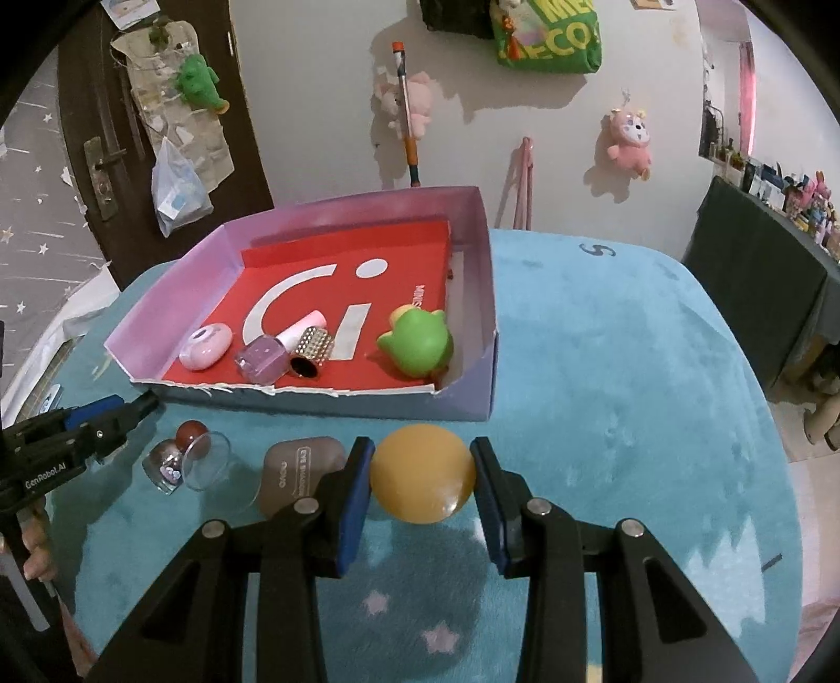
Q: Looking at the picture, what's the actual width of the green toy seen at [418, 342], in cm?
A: Approx. 4 centimeters
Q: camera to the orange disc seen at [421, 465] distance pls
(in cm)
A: Approx. 11 centimeters
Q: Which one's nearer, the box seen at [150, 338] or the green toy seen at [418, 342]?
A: The green toy
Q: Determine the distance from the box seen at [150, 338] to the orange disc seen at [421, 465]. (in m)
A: Approx. 0.30 meters
